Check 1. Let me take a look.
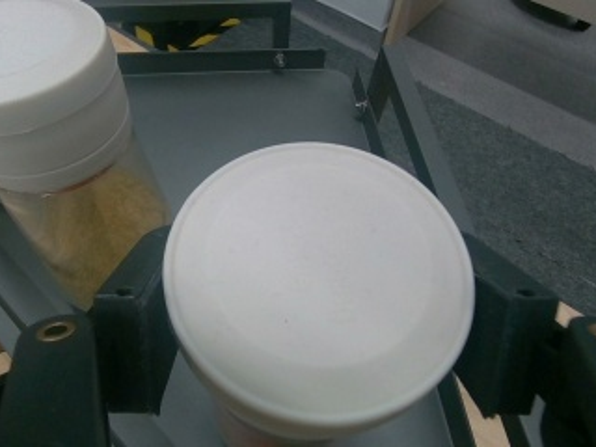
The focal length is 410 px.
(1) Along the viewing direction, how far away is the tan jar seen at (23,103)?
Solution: 10.0cm
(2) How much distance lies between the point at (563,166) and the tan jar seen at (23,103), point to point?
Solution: 161.3cm
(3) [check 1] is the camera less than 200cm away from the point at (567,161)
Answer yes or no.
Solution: yes
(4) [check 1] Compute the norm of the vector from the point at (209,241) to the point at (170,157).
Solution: 23.0cm
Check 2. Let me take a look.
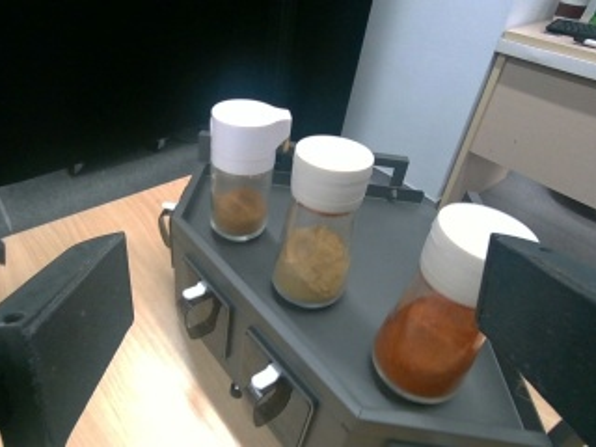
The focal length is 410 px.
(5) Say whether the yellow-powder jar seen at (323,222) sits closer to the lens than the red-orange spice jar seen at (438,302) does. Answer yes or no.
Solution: no
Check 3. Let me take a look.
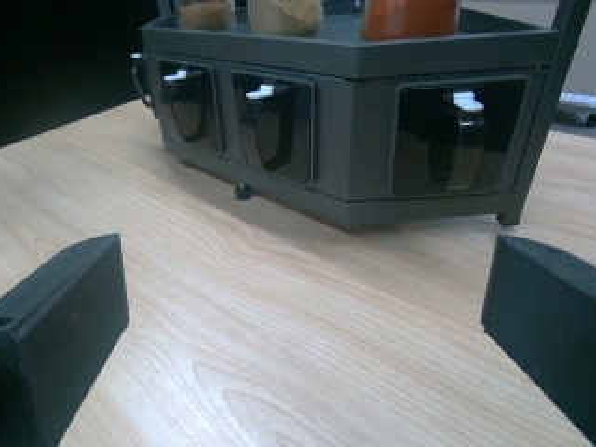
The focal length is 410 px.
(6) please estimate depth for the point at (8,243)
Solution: 36.6cm
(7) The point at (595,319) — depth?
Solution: 7.4cm
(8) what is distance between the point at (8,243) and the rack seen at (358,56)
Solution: 35.6cm
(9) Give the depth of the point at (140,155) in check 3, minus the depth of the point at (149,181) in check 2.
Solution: -124.9cm
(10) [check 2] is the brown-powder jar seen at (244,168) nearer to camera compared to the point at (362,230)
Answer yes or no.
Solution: yes
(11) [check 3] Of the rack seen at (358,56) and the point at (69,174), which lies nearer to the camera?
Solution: the rack seen at (358,56)
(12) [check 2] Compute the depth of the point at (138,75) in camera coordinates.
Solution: 149.0cm
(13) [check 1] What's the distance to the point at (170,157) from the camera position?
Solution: 29.1cm
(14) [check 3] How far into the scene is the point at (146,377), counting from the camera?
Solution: 24.2cm
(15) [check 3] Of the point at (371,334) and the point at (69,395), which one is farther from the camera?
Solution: the point at (371,334)
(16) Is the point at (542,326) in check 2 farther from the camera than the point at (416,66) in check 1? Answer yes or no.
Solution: no
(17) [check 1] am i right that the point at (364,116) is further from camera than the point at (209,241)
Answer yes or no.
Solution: yes
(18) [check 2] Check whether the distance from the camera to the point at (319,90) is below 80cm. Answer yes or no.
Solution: no
